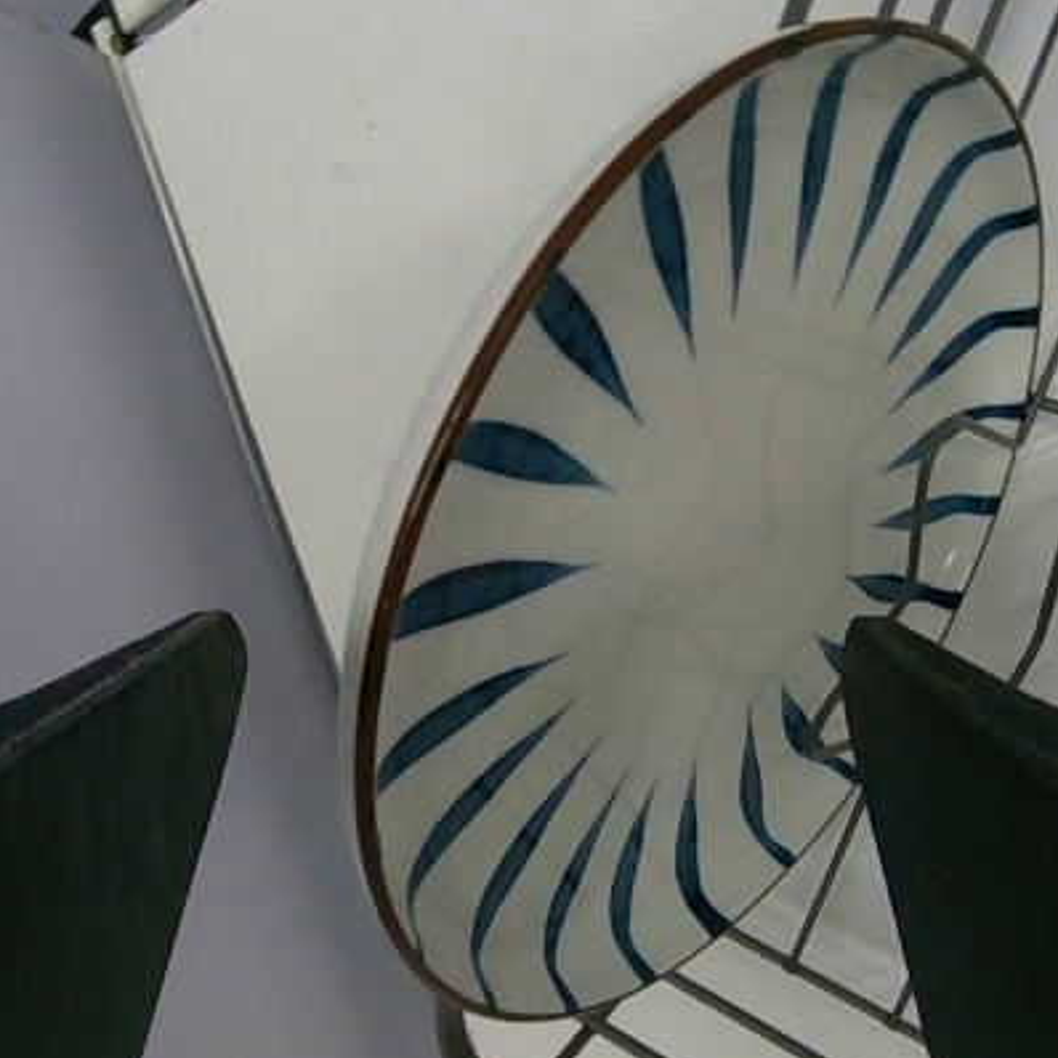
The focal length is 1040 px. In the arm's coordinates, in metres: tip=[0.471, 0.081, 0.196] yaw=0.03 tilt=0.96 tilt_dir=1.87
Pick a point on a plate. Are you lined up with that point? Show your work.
Plate: at (647, 514)
Spot straight below the gripper: (642, 617)
Error right in the image: about 0.004 m
Error up in the image: about 0.019 m
Image right, in the arm's axes = (cos(yaw), sin(yaw)) = (cos(0.03), sin(0.03)) = (1.000, 0.030)
Image up, in the arm's axes = (-sin(yaw), cos(yaw)) = (-0.030, 1.000)
Move = error right * image right + error up * image up = 0.004 * (1.000, 0.030) + 0.019 * (-0.030, 1.000) = (0.003, 0.019) m
Goal = tip + move = (0.471, 0.081) + (0.003, 0.019) = (0.474, 0.100) m
Length of the move = sqrt(0.003^2 + 0.019^2) = 0.019 m
Lined up (within 0.02 m)? 0.019 < 0.02, so yes
